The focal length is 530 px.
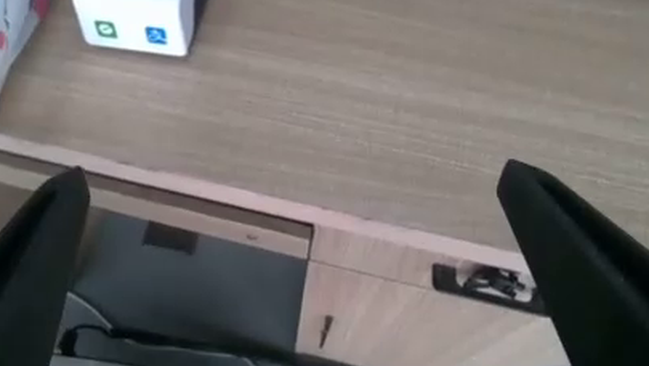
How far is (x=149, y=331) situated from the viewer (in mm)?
987

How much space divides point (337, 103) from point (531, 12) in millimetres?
218

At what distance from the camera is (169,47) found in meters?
0.445

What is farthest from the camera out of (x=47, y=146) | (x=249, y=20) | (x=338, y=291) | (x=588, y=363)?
(x=338, y=291)

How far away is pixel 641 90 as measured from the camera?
496mm

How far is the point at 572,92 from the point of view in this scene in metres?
0.486

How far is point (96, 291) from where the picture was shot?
1.013 metres

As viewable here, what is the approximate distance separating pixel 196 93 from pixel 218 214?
116 millimetres

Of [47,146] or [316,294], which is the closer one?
[47,146]

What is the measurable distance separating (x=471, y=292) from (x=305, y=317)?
29.1 cm

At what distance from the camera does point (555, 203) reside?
0.371ft

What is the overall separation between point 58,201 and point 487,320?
22.05 inches

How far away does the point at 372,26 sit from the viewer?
19.56 inches

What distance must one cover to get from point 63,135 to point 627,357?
41.9cm

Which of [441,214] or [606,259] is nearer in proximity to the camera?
[606,259]

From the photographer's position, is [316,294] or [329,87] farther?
[316,294]

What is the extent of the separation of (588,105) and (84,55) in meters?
0.441

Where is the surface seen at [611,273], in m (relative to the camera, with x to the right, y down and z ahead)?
(0.047, 0.015, 0.093)

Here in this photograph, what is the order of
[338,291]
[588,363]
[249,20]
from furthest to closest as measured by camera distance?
[338,291] → [249,20] → [588,363]

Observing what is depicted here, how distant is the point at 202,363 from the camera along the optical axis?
103.3 centimetres

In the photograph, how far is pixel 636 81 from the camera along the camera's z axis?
50.2 cm

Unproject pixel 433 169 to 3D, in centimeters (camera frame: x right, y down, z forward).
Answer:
(8.4, -1.0, 43.1)

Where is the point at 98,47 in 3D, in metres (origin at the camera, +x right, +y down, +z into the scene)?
(-0.204, -0.123, 0.452)
